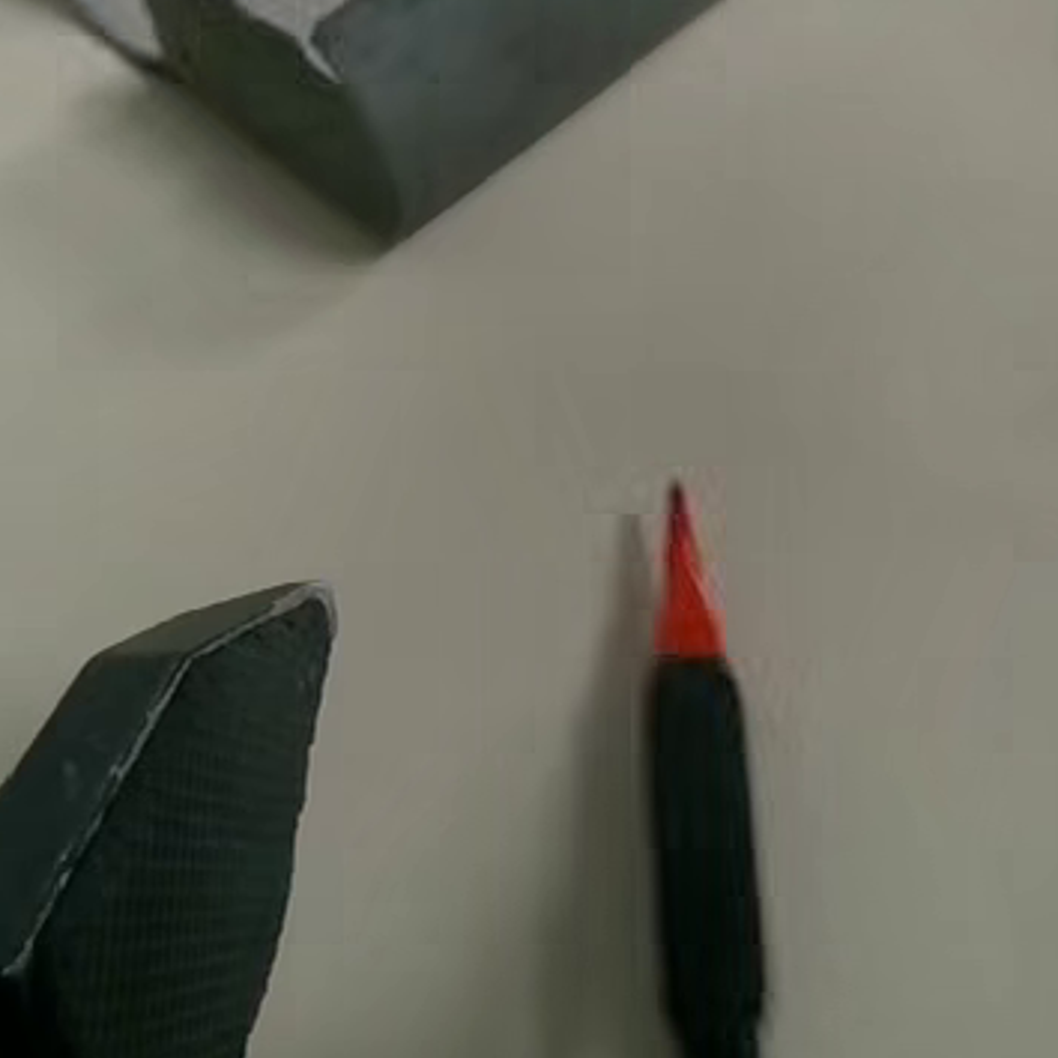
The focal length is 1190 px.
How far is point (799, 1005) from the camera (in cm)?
13.6
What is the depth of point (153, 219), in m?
0.189
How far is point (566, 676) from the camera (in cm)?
15.5
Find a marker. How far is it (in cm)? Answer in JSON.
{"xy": [709, 844], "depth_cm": 13.7}
